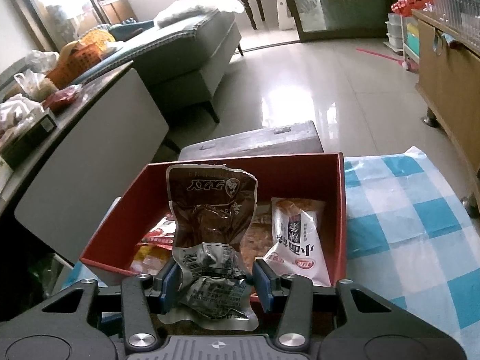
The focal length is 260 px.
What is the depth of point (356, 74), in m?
0.929
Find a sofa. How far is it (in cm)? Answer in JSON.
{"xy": [192, 43], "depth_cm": 71.3}
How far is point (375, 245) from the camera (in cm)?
23.5
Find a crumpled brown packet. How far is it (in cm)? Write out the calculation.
Pixel: (212, 207)
Edge pixels: (207, 328), (216, 165)
Size in pixels = sqrt((216 - 207)^2 + (328 - 165)^2) = 163 px
Physical size: about 9.0 cm
Distance from the camera = focal length * physical size / size in pixels = 260 * 9.0 / 163 = 14.4 cm
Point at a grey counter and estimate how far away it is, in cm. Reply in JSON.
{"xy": [82, 145], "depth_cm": 53.2}
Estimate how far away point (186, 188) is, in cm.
14.4
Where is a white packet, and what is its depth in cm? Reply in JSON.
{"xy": [293, 241], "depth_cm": 24.4}
